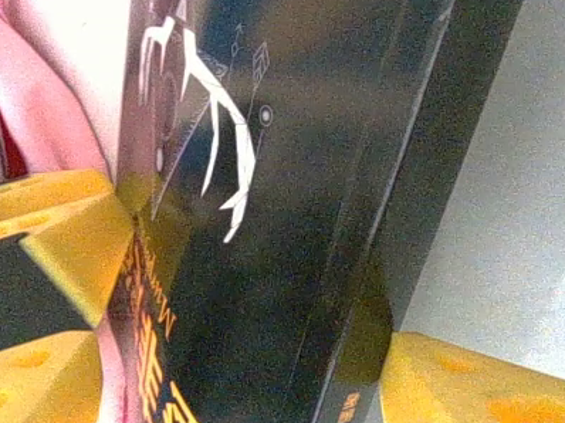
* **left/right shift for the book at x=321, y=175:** Right by 0.012 metres.
